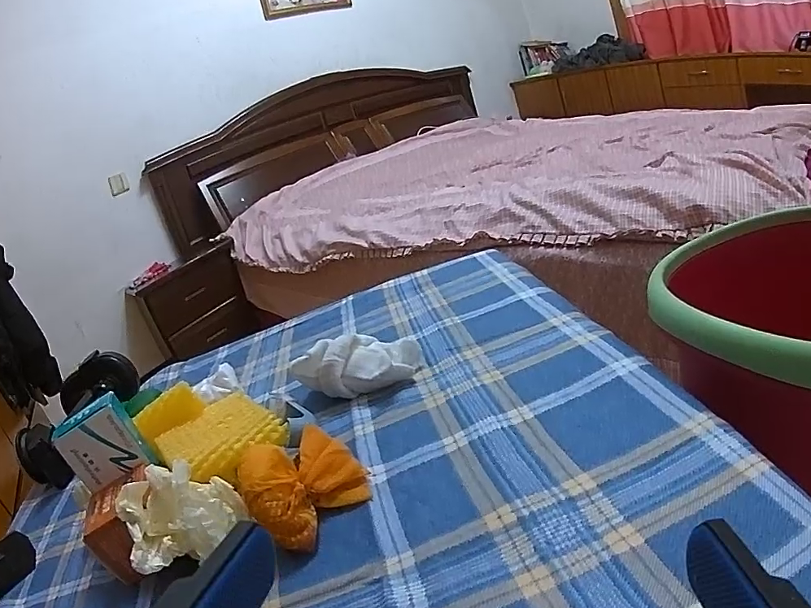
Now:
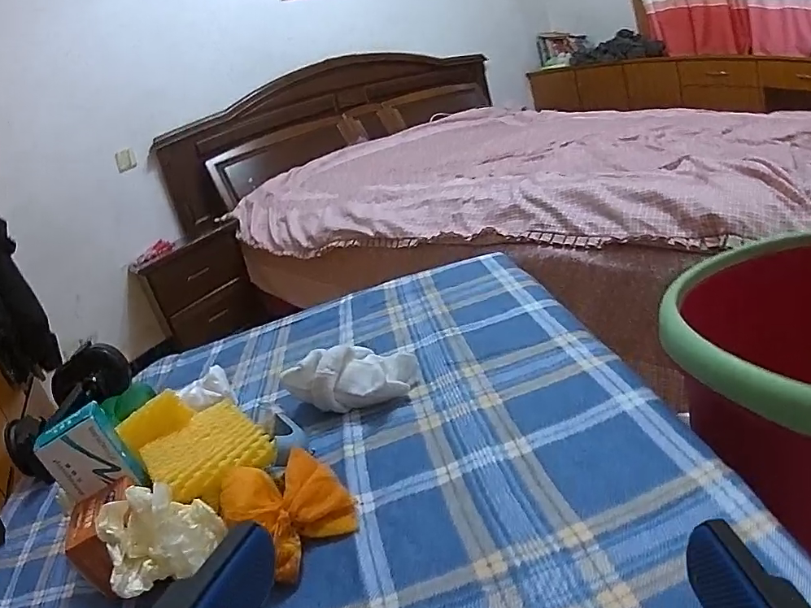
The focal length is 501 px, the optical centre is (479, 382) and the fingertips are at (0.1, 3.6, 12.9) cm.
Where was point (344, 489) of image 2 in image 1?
[356, 462]
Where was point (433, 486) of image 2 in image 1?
[442, 454]
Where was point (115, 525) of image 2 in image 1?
[134, 505]
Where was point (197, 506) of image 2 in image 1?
[214, 484]
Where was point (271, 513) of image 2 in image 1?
[288, 484]
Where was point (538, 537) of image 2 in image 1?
[545, 489]
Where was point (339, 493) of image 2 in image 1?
[352, 465]
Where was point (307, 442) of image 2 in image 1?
[319, 424]
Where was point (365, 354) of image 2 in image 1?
[370, 342]
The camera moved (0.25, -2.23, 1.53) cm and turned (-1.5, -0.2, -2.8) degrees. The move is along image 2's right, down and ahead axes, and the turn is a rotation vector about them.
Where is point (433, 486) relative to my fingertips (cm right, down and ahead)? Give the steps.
In image 1: (442, 454)
Lens distortion: small
Without the rotation = (442, 454) rotated by (1.5, 0.2, 2.8) degrees = (441, 439)
Shift in y = 439 - 486 = -47 px
Pixels from centre = 439 - 382 = 57 px
Depth = (focal length * move down - pixels from centre * move ahead) / shift = (501 * (-2.23) - 57 * 1.53) / (-47) = (-1117.23 - 87.21) / (-47) = -1204.44 / (-47) = 25.6 cm
Right of the camera = (x - centre x) * depth / focal length = (433 - 479) * 25.6 / 501 = -2.4 cm
Down from the camera = (y - centre y) * depth / focal length = (486 - 382) * 25.6 / 501 = 5.3 cm
From the fingertips = (right, down, depth) - fingertips = (-2.4, 5.3, 25.6) - (0.1, 3.6, 12.9) = (-2.5, 1.7, 12.7) cm
Between the fingers? no
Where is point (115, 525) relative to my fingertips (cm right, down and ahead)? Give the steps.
In image 1: (134, 505)
Lens distortion: too large to triangulate
Depth ~ 19.0 cm
Right of the camera ~ -17.9 cm
Down from the camera ~ 7.0 cm
From the fingertips = (right, down, depth) - fingertips = (-17.9, 7.0, 19.0) - (0.1, 3.6, 12.9) = (-18.0, 3.4, 6.1) cm
Between the fingers? no
